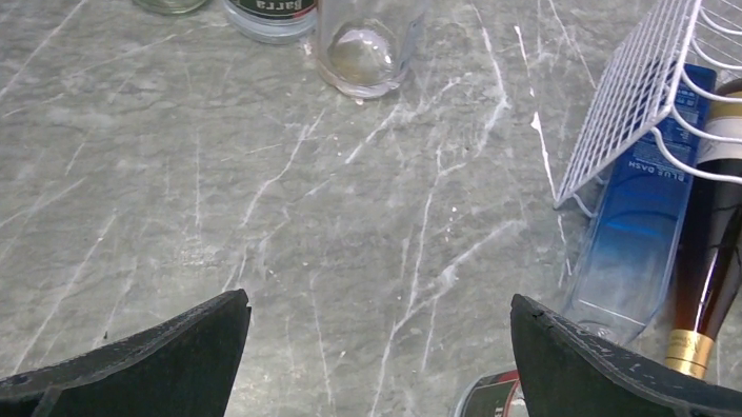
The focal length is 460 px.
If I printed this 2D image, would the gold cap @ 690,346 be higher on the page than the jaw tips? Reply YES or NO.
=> NO
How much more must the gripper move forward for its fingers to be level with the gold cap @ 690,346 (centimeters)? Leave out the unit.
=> 8.5
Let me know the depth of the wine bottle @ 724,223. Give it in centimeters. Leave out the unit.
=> 37.8
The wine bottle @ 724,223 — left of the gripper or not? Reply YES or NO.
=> NO
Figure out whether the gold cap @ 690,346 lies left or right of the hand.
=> right
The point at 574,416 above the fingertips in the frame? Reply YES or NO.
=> NO
